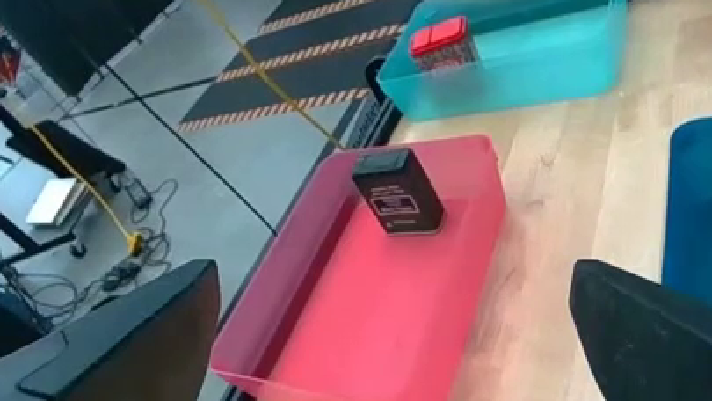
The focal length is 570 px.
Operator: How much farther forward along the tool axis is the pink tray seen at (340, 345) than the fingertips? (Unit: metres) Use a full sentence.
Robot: The fingertips would draw even with the pink tray seen at (340, 345) after a forward move of 0.319 metres.
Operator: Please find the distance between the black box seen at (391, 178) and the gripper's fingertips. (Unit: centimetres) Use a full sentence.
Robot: Measured from the fingertips, the black box seen at (391, 178) is 39.6 centimetres away.
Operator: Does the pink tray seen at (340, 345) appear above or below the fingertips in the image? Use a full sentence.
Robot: The pink tray seen at (340, 345) appears below the fingertips in the image.
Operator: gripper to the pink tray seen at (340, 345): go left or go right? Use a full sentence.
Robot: To bring the tool in line with the pink tray seen at (340, 345), nudge it left.
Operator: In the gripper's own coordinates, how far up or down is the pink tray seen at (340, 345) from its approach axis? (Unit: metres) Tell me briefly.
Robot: It's 0.234 metres down.
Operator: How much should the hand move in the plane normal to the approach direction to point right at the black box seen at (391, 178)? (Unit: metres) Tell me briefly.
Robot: It's 0.031 metres right and 0.103 metres down.
